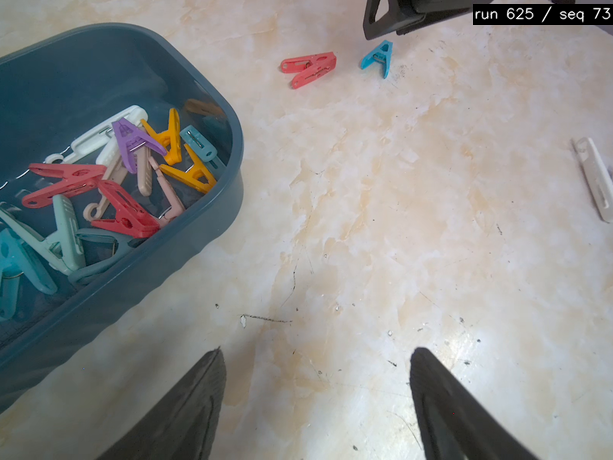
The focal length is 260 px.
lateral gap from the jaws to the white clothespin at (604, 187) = 259 millimetres to the right
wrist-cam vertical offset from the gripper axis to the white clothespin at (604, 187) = 11 millimetres up
